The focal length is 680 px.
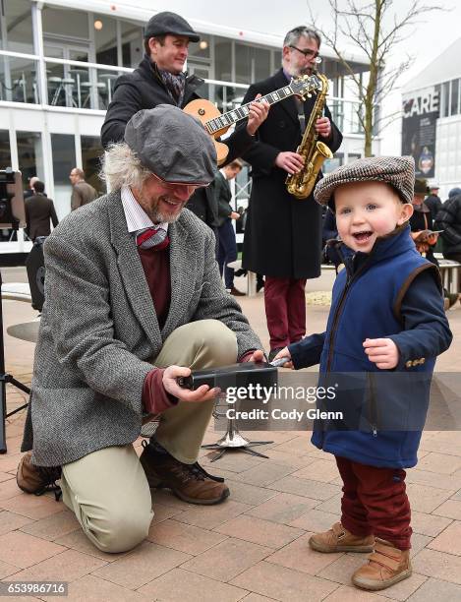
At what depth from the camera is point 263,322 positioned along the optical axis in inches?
293

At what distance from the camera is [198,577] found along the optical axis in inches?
87.8

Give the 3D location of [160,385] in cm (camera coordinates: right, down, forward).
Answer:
(-23, 28, 227)

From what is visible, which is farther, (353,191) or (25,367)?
(25,367)

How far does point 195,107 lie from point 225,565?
260cm

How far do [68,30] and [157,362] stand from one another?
61.9 feet

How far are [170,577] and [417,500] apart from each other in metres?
1.12

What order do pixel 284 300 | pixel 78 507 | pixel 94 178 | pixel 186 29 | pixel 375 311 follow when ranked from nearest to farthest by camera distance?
pixel 375 311, pixel 78 507, pixel 186 29, pixel 284 300, pixel 94 178

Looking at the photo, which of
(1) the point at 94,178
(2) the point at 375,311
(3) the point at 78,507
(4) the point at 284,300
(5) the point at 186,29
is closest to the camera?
(2) the point at 375,311

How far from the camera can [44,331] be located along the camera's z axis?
2658 millimetres

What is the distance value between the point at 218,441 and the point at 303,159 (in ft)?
6.98

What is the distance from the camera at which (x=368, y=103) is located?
9867 millimetres

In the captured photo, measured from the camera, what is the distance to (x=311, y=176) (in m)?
4.63

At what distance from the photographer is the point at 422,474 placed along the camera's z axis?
122 inches

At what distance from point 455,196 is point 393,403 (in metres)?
8.09

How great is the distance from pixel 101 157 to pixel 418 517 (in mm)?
1943

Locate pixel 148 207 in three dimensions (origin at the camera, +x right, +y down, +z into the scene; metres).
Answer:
(-0.30, -0.35, 2.56)

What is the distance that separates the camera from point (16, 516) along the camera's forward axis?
2.75m

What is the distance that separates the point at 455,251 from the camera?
9.21 metres

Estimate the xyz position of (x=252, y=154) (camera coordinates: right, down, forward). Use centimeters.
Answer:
(15, -99, 465)

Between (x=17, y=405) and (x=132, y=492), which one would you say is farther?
(x=17, y=405)

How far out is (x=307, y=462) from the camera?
129 inches

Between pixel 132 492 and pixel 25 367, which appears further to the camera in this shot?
pixel 25 367
